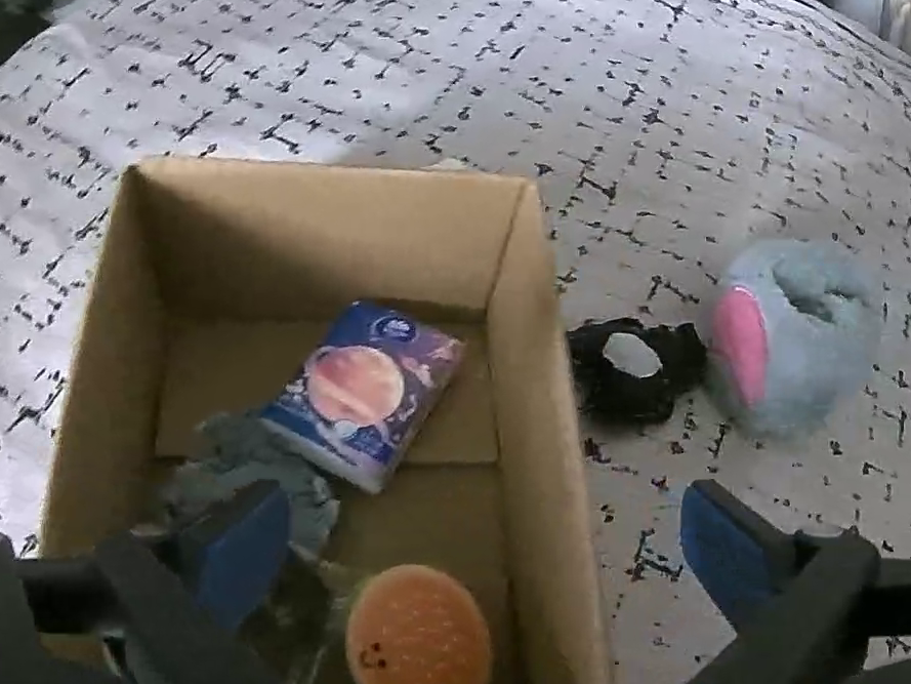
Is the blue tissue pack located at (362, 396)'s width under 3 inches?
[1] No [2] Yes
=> 2
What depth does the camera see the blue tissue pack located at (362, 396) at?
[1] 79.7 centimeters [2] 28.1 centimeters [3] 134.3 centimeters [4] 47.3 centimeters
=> 2
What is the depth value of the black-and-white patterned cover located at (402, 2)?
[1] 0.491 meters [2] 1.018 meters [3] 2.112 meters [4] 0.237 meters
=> 1
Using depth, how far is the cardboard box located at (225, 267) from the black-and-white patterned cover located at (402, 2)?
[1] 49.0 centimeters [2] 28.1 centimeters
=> 2
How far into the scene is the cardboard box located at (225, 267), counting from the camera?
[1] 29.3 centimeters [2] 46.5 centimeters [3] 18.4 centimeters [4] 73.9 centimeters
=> 1
